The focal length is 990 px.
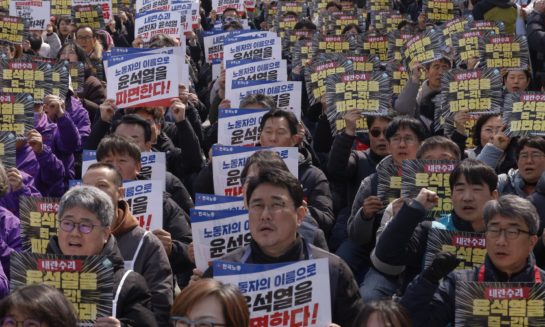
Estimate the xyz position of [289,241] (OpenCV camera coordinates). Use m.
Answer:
(0.08, 0.36, 4.64)

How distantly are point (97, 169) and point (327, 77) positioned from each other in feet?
11.7

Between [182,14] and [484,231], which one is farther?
[182,14]

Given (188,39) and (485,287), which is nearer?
(485,287)

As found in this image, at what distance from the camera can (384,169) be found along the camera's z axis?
6.50 meters

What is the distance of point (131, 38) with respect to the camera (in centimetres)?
1834

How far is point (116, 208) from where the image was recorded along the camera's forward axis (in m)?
5.31

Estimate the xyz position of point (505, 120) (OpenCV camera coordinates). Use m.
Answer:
(1.77, -0.33, 7.62)

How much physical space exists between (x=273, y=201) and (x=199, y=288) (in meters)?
1.01

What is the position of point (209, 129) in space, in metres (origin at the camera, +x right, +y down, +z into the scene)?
(-0.60, -0.33, 9.37)

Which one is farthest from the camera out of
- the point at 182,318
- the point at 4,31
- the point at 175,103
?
the point at 4,31

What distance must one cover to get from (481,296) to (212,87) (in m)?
7.71

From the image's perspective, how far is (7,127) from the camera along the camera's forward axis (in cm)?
840

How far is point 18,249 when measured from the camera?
6.34 metres

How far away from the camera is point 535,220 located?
486cm

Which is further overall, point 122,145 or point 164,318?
point 122,145

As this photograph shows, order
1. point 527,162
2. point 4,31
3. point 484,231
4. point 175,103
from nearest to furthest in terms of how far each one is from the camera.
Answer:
point 484,231 < point 527,162 < point 175,103 < point 4,31

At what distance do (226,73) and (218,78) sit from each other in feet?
2.76

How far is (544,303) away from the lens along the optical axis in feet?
14.9

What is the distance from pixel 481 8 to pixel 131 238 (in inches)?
360

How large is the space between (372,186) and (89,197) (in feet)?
7.84

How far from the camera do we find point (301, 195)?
15.9ft

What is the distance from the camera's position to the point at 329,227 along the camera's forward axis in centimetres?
672
